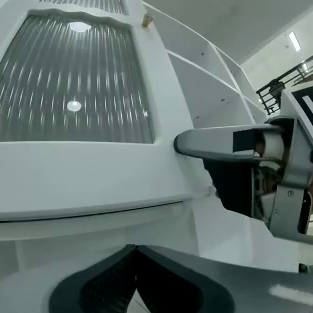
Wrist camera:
Depth to the door at (66, 80), please.
A: 7.9 centimetres
B: 14.1 centimetres
Answer:
B
Estimate depth: pixel (161, 185).
A: 1.4 centimetres
B: 14.9 centimetres
C: 3.1 centimetres
D: 6.8 centimetres
Answer:
B
What's the depth of pixel (203, 122) in this frame?
A: 62.9 centimetres
B: 119.8 centimetres
C: 33.0 centimetres
D: 17.4 centimetres
Answer:
A
I need to know: is pixel (141, 150) nearer the camera than pixel (159, 53) is?
A: Yes
B: No
Answer:
A
depth of pixel (149, 90)
A: 9.3 centimetres
B: 18.5 centimetres
C: 37.0 centimetres
D: 4.6 centimetres
Answer:
B
What depth would a depth sensor at the camera report for pixel (107, 210)?
A: 25.2 centimetres
B: 12.0 centimetres
C: 52.8 centimetres
Answer:
B
